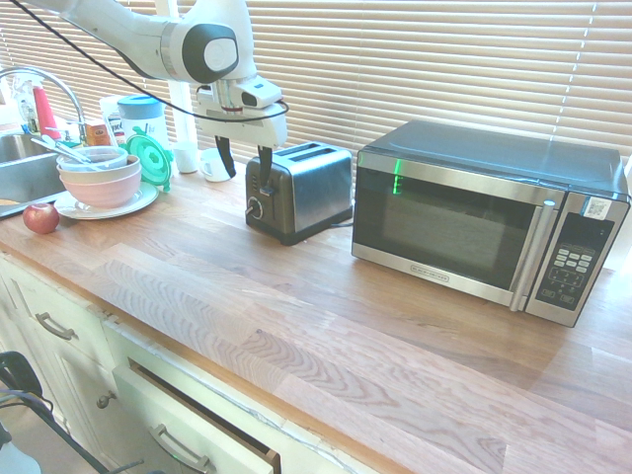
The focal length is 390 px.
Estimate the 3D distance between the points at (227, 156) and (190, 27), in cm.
29.1
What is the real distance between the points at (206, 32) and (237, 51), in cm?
6.6
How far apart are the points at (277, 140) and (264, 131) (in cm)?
3.2
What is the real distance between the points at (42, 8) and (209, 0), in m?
0.246
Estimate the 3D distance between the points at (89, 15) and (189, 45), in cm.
13.2
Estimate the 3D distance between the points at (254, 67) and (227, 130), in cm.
13.7
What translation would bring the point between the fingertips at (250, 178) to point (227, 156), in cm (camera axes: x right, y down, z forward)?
-4.5, -4.3, -1.6
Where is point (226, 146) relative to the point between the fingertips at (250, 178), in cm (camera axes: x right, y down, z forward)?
-4.4, -6.1, -3.1
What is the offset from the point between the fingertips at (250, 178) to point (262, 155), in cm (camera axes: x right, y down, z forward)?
3.5, -3.5, -6.9
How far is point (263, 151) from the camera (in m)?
0.772
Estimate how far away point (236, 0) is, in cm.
62.8
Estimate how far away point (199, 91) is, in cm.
78.2
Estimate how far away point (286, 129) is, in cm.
74.1
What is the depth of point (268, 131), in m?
0.729
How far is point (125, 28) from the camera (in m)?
0.599
